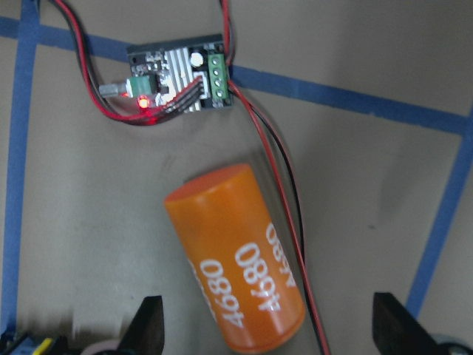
* **lateral correction for the plain orange cylinder near (219,214):** Left: 2.1 centimeters
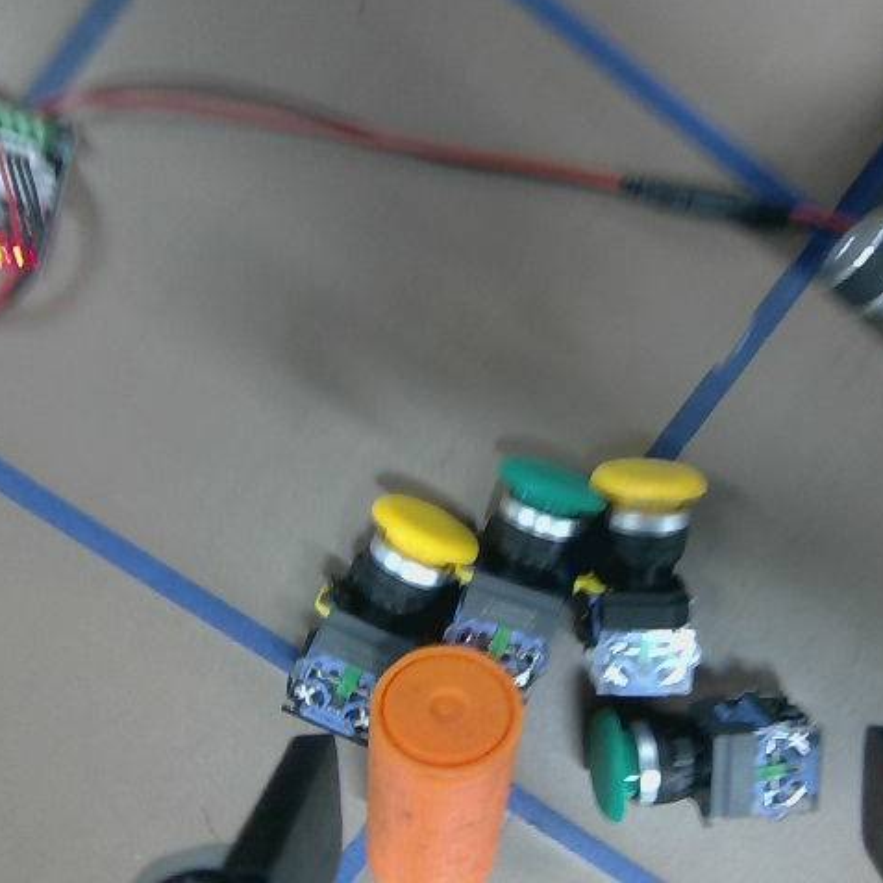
* **lateral correction for the plain orange cylinder near (445,721):** Left: 3.7 centimeters
